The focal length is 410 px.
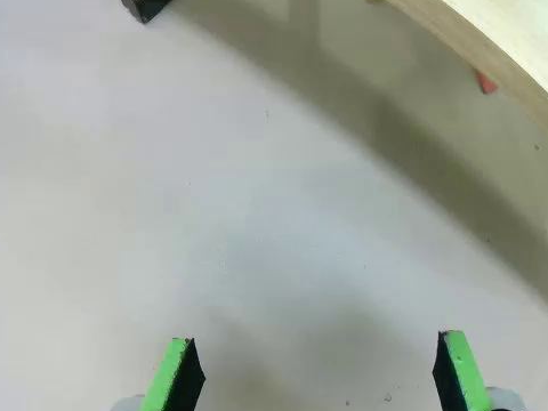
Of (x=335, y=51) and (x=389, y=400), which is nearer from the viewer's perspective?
(x=389, y=400)

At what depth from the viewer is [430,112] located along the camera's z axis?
0.252 meters

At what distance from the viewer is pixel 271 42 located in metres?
0.257

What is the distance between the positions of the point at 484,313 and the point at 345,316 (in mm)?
93

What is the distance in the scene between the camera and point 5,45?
0.841 feet

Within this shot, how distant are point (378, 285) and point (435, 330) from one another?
0.047 m

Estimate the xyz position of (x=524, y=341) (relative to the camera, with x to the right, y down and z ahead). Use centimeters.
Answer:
(16.9, 9.0, 23.2)

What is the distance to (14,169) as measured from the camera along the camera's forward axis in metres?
0.243

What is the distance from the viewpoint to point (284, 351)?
0.230 meters

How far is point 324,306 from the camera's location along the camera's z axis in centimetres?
23.4

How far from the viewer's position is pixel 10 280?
0.763 ft

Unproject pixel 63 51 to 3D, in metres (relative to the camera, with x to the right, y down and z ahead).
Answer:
(-0.150, -0.111, 0.255)

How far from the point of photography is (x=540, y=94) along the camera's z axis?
0.300 feet

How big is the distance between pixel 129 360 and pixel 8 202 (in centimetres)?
13.3

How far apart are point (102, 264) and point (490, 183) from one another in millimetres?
252

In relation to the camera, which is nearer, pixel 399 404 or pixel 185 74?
pixel 399 404

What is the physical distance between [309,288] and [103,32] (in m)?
0.222

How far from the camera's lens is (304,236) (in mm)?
240

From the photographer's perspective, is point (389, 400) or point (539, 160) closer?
point (389, 400)

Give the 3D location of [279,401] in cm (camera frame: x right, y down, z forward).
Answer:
(0.2, 11.5, 22.6)

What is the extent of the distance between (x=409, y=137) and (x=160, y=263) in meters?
0.171
